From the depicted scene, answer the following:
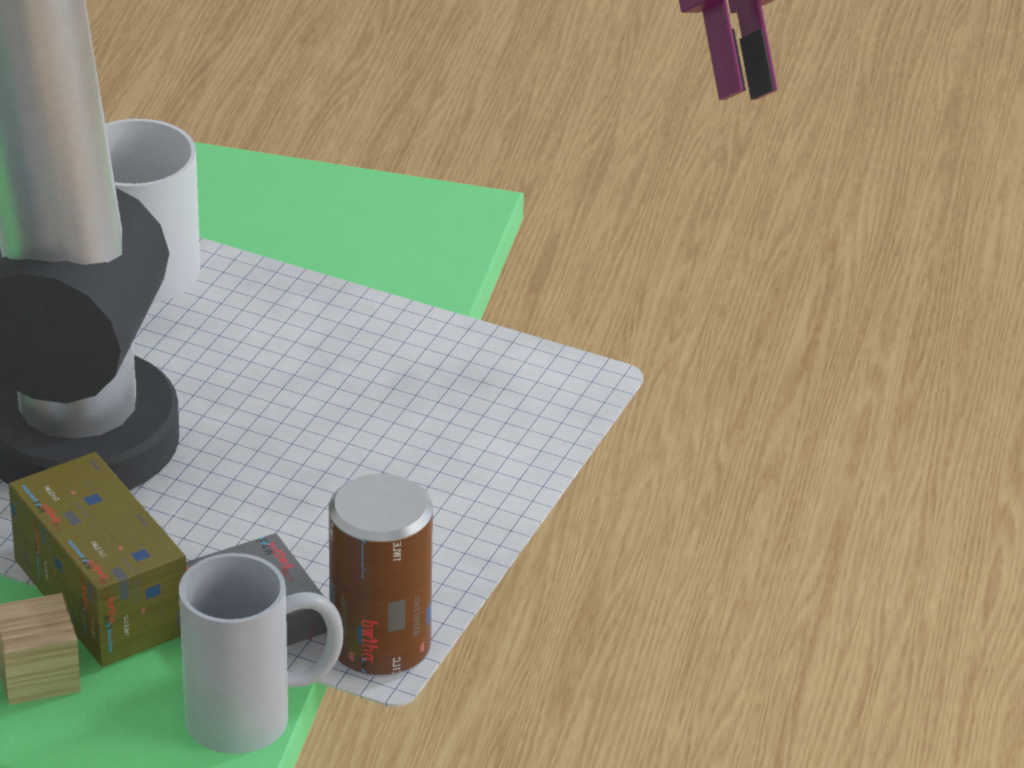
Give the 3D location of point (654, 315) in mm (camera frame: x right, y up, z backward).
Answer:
(161, 77, -3900)

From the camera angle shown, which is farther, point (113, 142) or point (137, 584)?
point (113, 142)

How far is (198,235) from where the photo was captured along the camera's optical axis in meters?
2.560

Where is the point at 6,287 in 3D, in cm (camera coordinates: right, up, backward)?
(-33.3, 6.4, -227.0)

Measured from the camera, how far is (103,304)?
2269 millimetres

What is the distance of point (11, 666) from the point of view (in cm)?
218.2

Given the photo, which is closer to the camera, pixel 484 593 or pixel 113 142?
pixel 484 593

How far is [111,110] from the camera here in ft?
13.806

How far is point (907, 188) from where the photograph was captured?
4.116 meters

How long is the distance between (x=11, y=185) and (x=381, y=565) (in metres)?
0.352

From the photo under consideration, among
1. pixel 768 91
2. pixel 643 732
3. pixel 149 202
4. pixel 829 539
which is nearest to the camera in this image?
pixel 768 91

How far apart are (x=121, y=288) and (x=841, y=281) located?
1.788 metres

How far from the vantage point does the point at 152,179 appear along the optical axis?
2.579m

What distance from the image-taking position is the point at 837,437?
3731mm

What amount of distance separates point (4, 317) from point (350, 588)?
308mm

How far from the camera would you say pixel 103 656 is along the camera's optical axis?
7.294ft

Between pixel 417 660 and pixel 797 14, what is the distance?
2.331 metres
